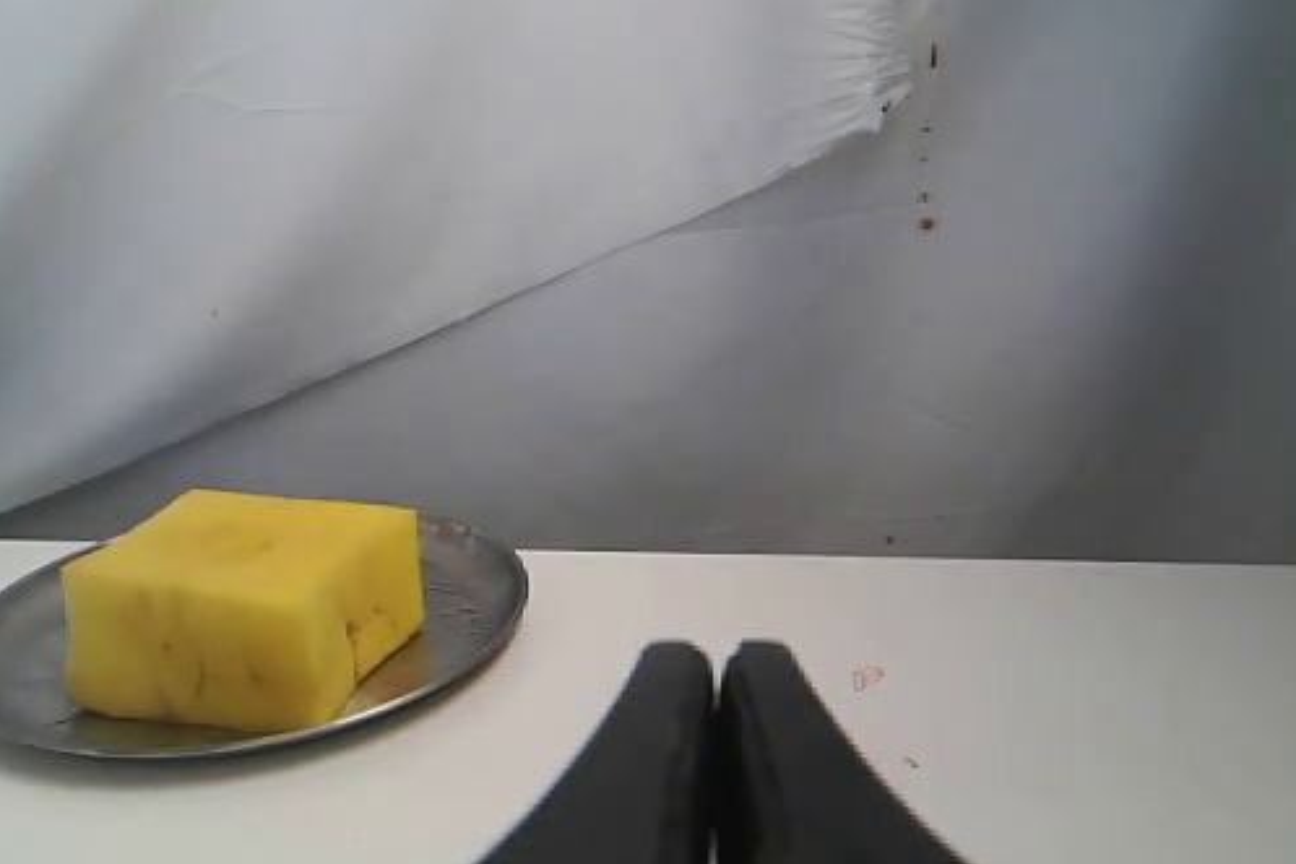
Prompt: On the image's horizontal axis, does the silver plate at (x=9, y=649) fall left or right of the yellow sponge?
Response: Left

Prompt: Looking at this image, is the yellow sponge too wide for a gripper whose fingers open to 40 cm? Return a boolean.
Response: False

